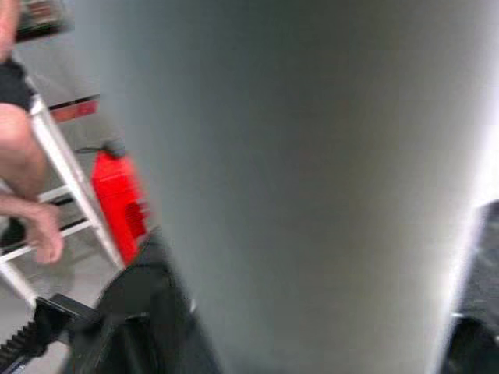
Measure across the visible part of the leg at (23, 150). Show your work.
Real size ≈ 23.0 cm
Edge pixels: (23, 110), (23, 197)
Size in the image = 197 − 110 = 87 px
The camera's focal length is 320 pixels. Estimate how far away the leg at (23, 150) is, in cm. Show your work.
Distance from the camera = focal length × real size / size in the image = 320 × 23.0 / 87 = 84.6 cm
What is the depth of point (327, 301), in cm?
5.4
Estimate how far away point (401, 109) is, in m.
0.042
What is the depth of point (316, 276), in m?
0.051
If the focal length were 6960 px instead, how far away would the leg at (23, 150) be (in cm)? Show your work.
Distance from the camera = focal length × real size / size in the image = 6960 × 23.0 / 87 = 1840.0 cm
